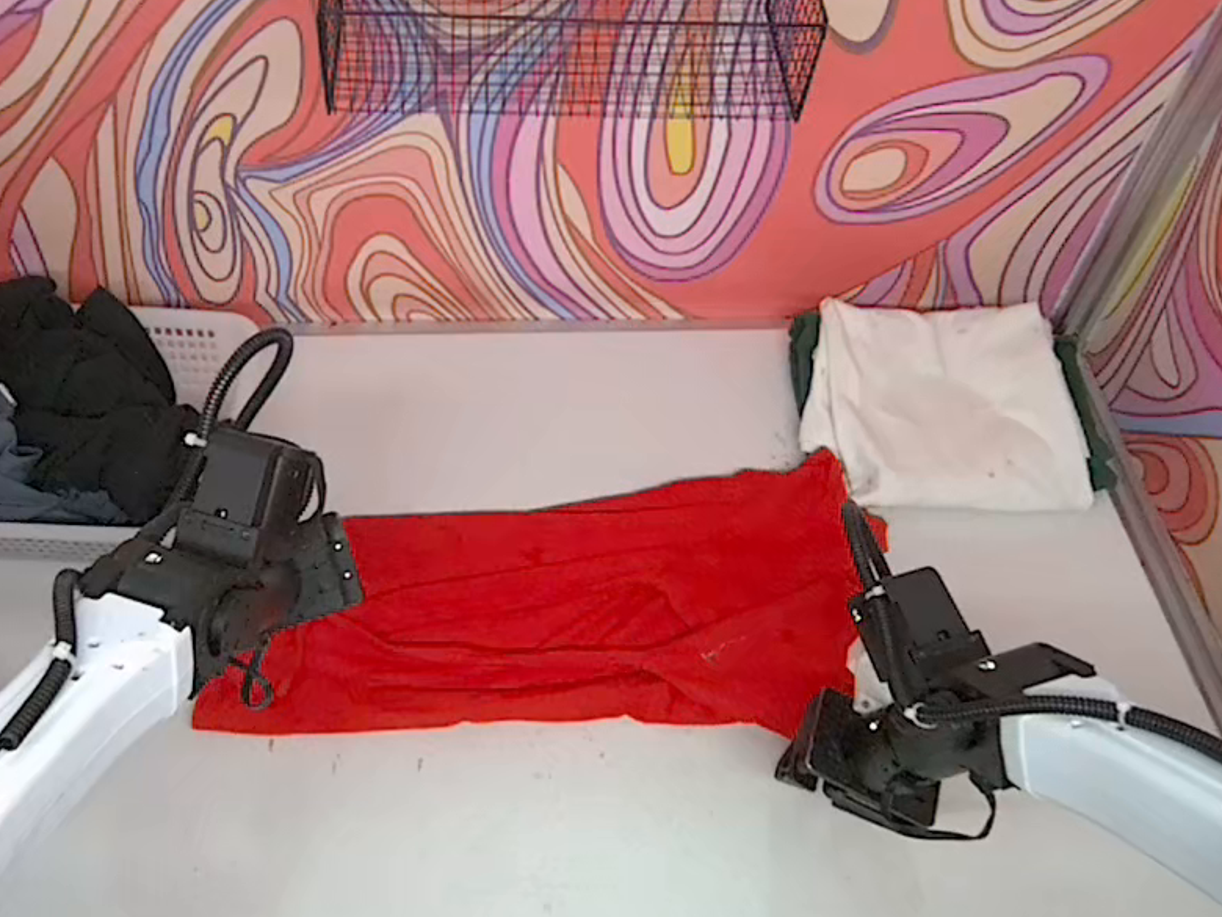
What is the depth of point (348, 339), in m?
1.297
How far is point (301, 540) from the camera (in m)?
0.786
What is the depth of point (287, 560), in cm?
76.7
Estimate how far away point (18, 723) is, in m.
0.494
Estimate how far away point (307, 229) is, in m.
1.196
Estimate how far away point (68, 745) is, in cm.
50.2
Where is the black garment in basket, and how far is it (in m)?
(101, 416), 1.005 m
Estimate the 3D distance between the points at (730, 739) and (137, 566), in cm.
54.1
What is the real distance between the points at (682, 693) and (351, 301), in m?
0.574
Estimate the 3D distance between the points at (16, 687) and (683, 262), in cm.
88.7
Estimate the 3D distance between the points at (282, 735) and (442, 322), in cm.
52.3
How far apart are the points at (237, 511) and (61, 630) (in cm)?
13.7
